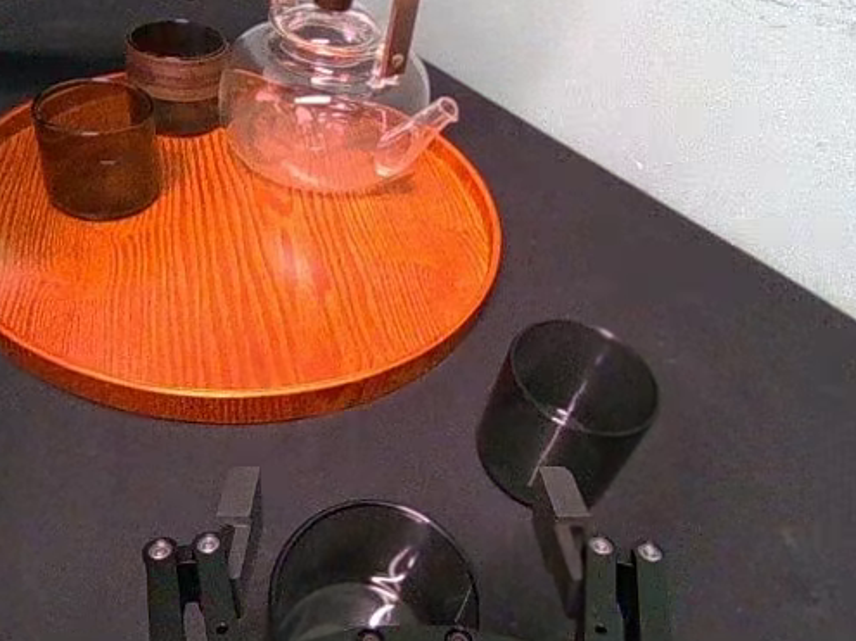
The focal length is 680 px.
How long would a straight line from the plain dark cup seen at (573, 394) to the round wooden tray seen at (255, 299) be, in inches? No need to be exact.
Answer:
7 in
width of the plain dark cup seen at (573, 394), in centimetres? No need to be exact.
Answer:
6 cm
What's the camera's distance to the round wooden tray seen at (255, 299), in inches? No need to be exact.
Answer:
14 in
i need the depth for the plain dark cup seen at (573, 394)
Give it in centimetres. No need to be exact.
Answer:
33 cm
